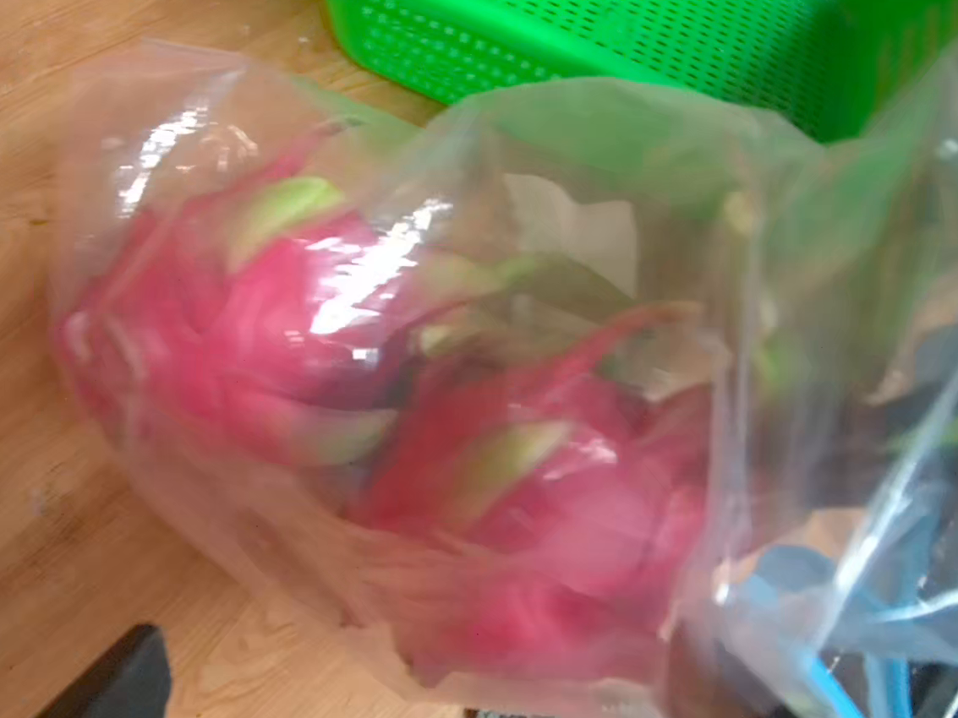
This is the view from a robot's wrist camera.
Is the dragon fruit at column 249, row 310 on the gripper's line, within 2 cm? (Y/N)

N

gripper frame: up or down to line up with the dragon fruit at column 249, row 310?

up

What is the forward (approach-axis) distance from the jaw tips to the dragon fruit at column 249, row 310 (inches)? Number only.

3.2

